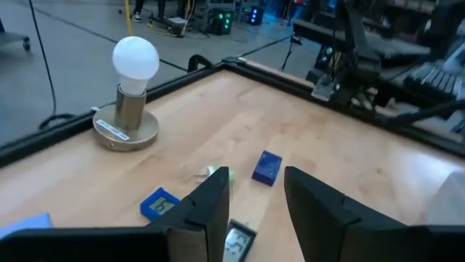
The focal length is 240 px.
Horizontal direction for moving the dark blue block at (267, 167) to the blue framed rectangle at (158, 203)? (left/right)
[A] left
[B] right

A

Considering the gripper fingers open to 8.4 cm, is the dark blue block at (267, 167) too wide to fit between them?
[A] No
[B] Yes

A

